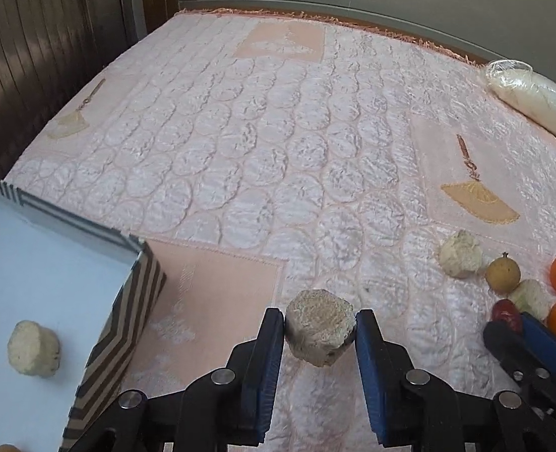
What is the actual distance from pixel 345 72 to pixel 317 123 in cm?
10.7

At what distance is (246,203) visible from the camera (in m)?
0.195

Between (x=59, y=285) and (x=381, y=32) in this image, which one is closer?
(x=59, y=285)

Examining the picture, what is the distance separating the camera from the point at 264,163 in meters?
0.216

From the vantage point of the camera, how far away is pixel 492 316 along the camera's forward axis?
0.466 ft

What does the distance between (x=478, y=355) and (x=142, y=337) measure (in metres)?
0.185

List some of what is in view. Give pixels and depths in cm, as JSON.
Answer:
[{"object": "striped box", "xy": [134, 320], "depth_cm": 13.4}, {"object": "pale sugarcane chunk", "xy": [319, 332], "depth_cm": 10.8}]

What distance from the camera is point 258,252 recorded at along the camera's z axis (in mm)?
174

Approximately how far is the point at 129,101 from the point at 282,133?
165 millimetres

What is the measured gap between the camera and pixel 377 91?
28.4 cm

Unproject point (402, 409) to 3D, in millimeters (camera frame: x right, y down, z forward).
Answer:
(30, 46, 64)

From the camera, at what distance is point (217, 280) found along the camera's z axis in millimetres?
164

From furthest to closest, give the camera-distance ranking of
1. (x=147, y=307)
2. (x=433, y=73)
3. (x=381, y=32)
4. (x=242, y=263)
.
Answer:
(x=381, y=32)
(x=433, y=73)
(x=242, y=263)
(x=147, y=307)

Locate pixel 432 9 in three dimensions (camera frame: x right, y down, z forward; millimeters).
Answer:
(286, -439, 450)

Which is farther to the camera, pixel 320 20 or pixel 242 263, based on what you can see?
pixel 320 20

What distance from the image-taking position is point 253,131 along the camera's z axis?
235 mm

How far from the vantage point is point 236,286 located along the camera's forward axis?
16.2 cm

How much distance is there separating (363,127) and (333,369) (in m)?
0.192
